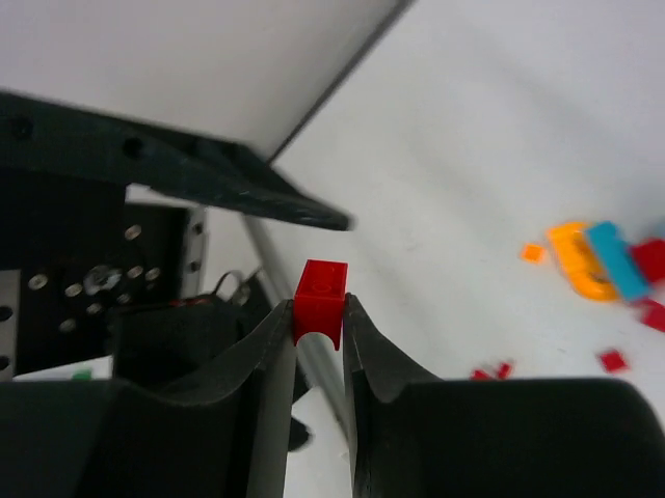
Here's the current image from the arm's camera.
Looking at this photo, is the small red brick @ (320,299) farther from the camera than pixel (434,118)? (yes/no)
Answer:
No.
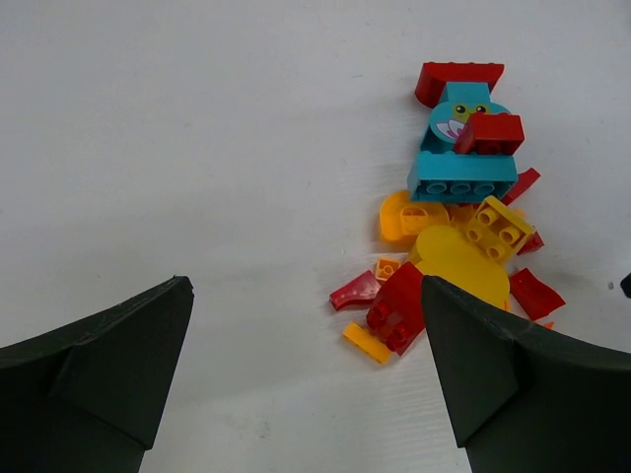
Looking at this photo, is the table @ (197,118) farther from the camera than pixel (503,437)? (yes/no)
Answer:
Yes.
